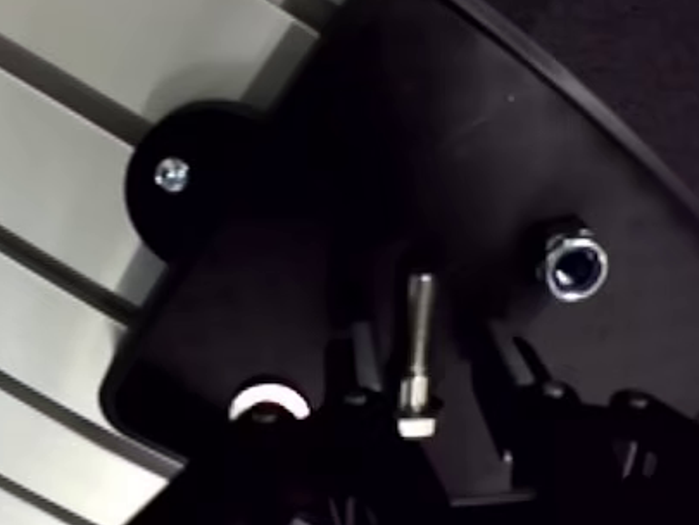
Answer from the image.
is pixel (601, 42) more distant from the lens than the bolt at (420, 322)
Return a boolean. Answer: True
